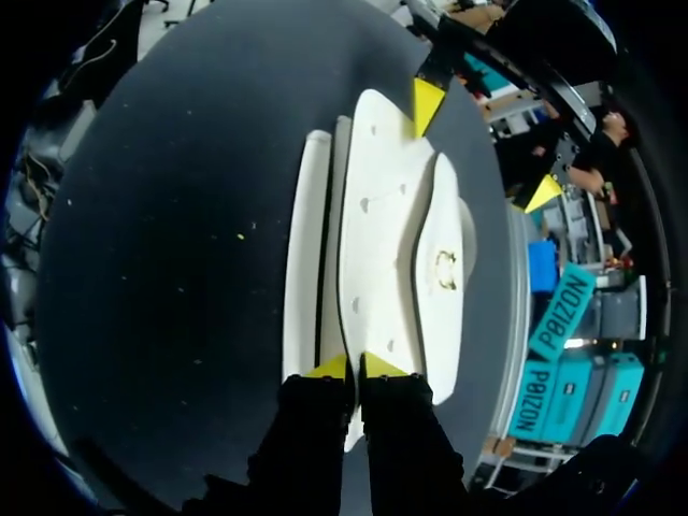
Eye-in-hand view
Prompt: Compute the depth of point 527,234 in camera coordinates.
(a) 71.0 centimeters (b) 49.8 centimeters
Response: (a)

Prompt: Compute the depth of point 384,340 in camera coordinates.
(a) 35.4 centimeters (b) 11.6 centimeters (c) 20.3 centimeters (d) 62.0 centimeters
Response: (b)

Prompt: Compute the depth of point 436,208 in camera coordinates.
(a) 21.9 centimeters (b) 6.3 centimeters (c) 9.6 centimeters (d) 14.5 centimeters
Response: (d)

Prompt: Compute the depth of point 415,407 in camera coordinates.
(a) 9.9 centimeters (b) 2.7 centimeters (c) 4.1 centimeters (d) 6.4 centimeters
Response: (d)

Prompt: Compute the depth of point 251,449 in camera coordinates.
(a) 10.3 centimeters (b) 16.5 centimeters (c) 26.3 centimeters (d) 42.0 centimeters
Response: (a)

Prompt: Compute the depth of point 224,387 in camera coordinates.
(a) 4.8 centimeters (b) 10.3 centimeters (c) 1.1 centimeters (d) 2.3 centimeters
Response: (b)

